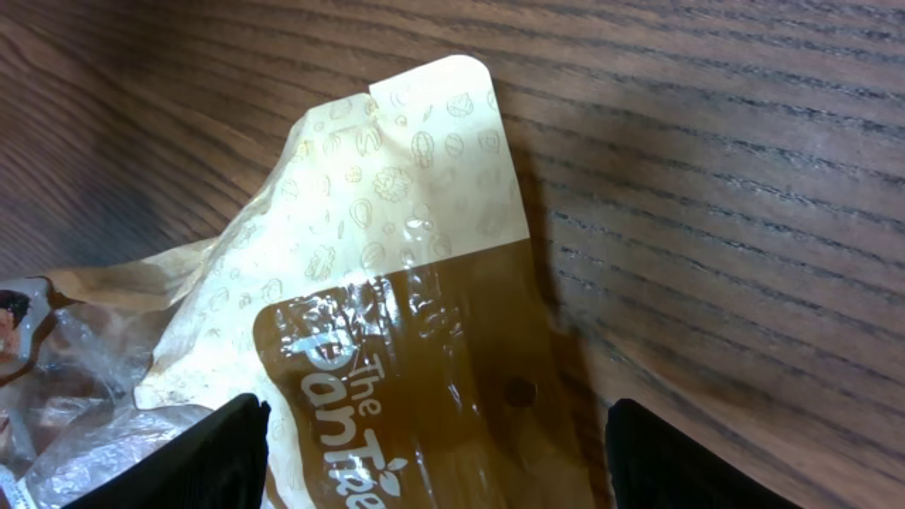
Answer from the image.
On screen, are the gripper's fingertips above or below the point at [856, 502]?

Above

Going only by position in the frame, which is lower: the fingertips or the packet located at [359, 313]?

The fingertips

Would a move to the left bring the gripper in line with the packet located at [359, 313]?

Yes

